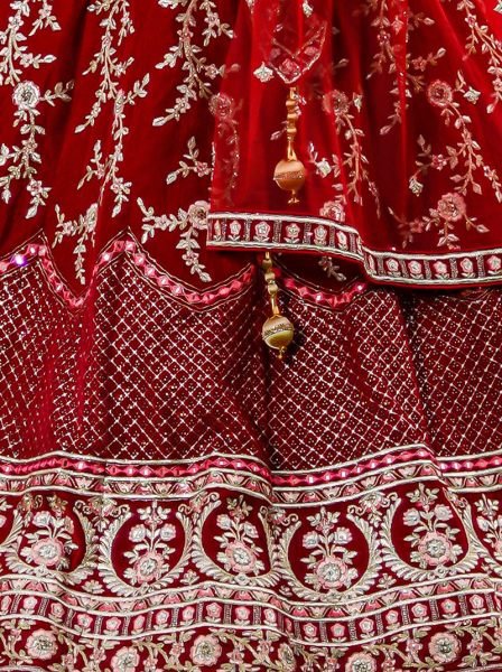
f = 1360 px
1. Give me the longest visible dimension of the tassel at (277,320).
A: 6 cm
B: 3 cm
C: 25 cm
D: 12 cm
D: 12 cm
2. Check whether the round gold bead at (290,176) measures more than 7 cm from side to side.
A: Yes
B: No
B: No
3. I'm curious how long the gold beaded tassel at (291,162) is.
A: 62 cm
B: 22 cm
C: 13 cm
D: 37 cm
C: 13 cm
